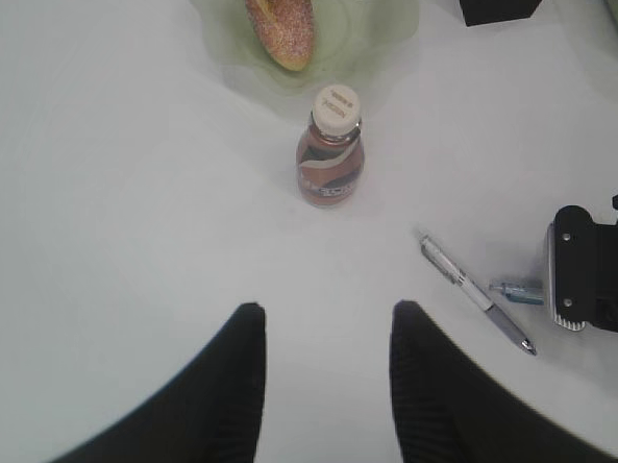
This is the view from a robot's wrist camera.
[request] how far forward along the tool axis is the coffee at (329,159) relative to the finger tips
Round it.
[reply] 0.27 m
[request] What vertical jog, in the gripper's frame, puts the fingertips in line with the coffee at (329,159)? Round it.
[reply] down: 0.03 m
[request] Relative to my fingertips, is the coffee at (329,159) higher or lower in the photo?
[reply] higher
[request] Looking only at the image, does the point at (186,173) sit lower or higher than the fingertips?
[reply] higher
